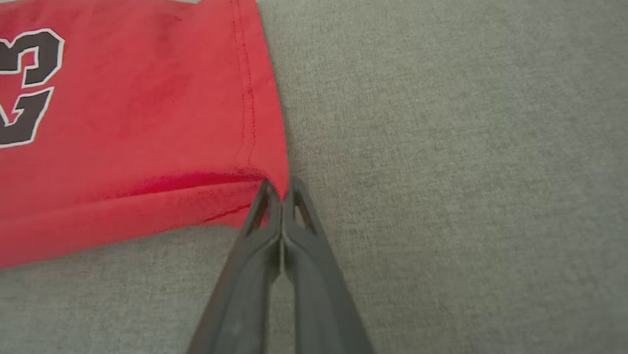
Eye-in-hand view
depth at the surface at (54,257) ... 140 mm
depth at the surface at (401,103) ... 154 mm
depth at the surface at (116,105) ... 173 mm
depth at the surface at (345,115) ... 155 mm
depth at the surface at (385,253) ... 123 mm
depth at the surface at (419,87) ... 157 mm
